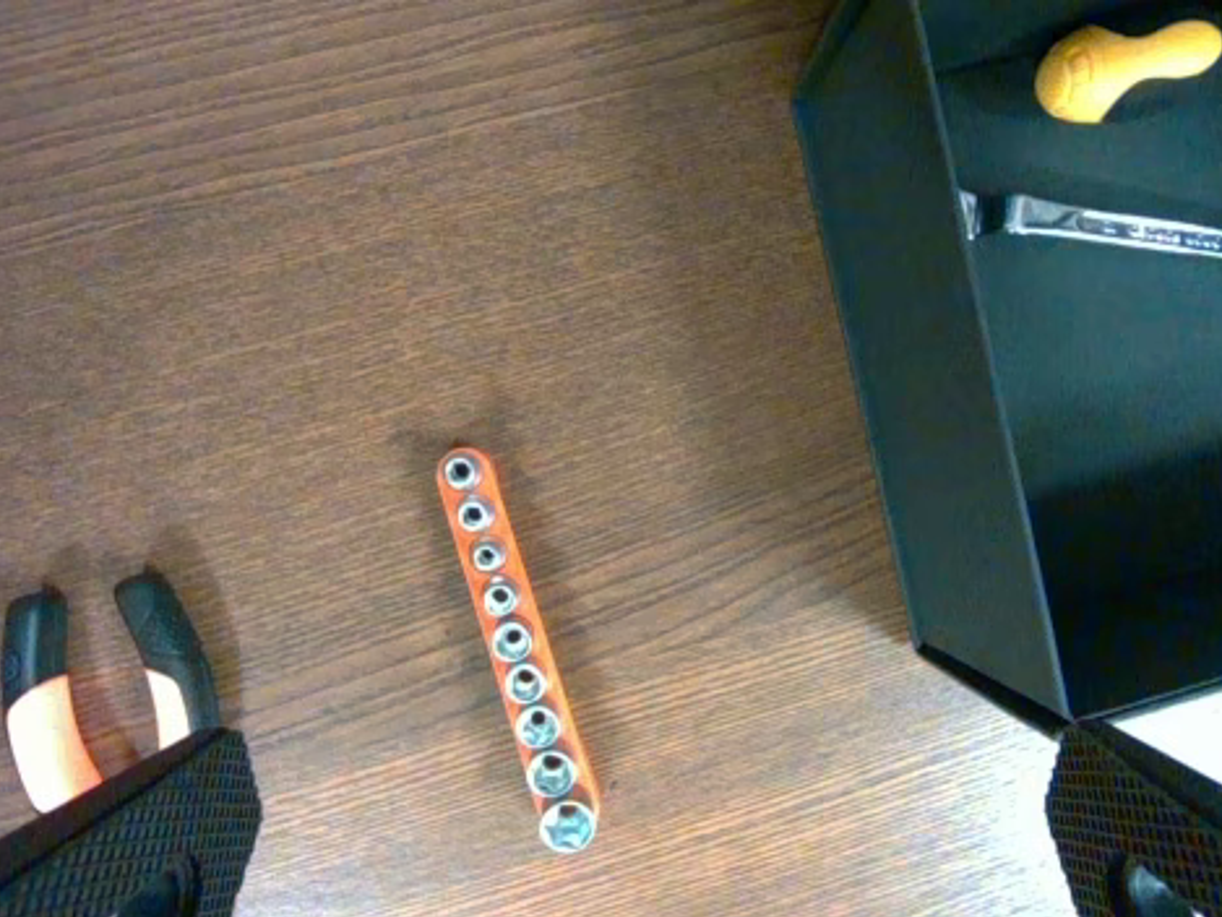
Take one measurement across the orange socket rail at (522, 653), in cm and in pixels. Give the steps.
Physical size ≈ 12.0 cm
Edges: (461, 448), (580, 847)
Size in pixels = √((580 − 461)² + (847 − 448)²) = 416 px
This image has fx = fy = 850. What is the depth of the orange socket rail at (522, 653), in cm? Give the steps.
Depth = focal length × physical size / size in pixels = 850 × 12.0 / 416 = 24.5 cm
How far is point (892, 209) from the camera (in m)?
0.213
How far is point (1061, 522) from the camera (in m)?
0.272
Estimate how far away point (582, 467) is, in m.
0.261
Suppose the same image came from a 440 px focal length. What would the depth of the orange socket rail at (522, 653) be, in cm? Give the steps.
Depth = focal length × physical size / size in pixels = 440 × 12.0 / 416 = 12.7 cm
